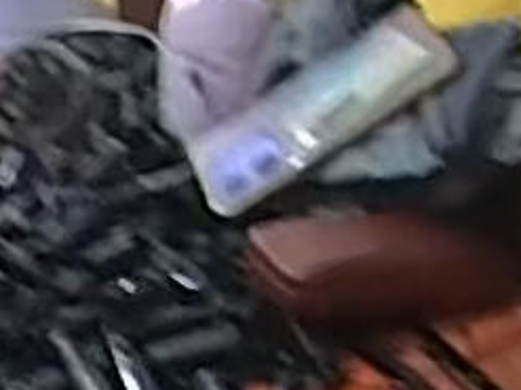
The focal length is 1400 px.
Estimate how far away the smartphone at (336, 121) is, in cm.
82.6
